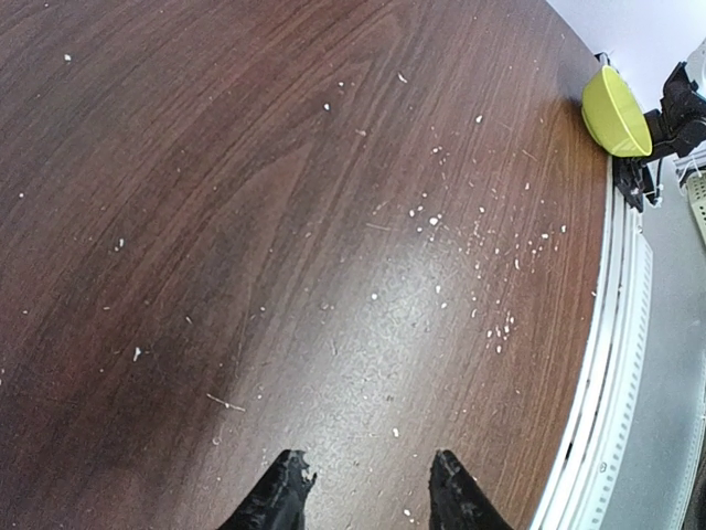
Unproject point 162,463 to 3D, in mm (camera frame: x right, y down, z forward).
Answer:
(-86, 80, 130)

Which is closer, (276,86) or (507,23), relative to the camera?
(276,86)

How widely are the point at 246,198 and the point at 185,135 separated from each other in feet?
0.15

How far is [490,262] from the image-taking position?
0.23 m

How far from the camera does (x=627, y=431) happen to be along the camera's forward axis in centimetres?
29.6

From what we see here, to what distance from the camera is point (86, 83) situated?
0.14 meters

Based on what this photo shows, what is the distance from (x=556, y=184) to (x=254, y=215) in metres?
0.26

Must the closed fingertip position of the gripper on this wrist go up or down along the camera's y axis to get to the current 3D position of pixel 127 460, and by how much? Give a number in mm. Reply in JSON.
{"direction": "down", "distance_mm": 26}

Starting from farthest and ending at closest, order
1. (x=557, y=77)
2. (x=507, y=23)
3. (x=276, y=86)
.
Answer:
(x=557, y=77) > (x=507, y=23) > (x=276, y=86)

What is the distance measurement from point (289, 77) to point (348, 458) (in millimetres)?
206

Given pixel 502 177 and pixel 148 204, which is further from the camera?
pixel 502 177

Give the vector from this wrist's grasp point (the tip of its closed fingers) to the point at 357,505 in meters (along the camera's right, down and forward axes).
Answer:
(-0.003, 0.064, 0.073)

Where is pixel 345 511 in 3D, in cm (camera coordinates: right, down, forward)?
(-0.8, 11.9, 16.3)

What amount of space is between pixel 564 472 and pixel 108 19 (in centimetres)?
44.4

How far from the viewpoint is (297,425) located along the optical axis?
16.1cm

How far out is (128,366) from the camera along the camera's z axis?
13.2 centimetres

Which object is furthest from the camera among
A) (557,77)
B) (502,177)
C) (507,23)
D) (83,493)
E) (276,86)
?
(557,77)

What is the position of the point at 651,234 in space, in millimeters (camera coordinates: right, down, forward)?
(385, -55, 390)

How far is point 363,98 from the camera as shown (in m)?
0.21

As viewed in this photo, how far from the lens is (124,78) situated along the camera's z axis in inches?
5.69

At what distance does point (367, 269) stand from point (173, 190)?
0.10 meters

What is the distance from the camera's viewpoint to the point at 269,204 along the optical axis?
0.17m

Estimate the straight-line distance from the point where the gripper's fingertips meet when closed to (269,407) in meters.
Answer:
0.08

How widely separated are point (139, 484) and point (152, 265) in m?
0.10

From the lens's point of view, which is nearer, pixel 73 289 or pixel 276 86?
pixel 73 289

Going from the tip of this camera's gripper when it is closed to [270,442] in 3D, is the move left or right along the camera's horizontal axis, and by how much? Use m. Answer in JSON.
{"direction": "left", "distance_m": 0.043}

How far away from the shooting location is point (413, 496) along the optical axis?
0.18 metres
